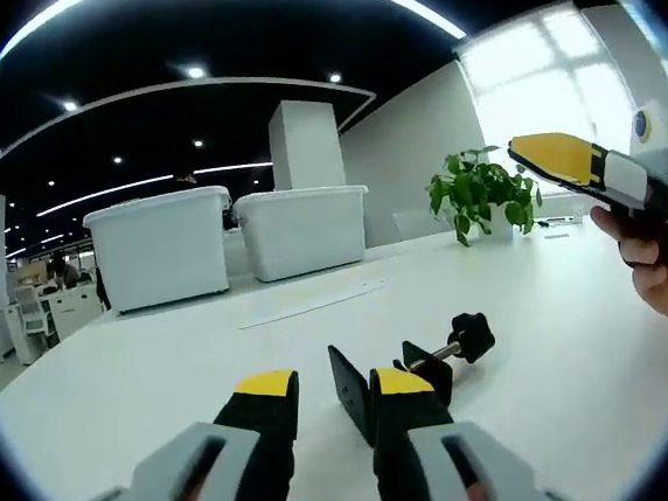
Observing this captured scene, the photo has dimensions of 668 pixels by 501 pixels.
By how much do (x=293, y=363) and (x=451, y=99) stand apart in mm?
3022

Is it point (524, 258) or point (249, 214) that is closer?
point (524, 258)

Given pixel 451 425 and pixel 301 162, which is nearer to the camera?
pixel 451 425

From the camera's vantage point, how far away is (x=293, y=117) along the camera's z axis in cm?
283.0

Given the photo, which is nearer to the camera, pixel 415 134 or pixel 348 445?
pixel 348 445

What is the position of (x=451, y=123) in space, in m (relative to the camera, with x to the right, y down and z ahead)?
(1.330, -1.440, 2.306)

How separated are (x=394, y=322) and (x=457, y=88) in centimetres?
292.7

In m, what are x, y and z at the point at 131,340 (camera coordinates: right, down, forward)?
(-0.335, 0.149, 0.285)

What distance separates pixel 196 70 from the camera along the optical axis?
1871mm

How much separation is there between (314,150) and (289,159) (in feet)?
1.23

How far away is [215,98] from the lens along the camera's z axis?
2593 millimetres

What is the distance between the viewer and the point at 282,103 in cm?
276.7

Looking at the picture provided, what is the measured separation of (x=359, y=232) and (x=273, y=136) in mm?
2981

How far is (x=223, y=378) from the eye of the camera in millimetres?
195

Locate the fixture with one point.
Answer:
[437,375]

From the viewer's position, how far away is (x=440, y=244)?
0.83 meters

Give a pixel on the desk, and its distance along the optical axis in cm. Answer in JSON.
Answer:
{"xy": [162, 363], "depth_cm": 21.8}

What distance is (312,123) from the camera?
2.94 meters

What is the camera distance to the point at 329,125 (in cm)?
305.5
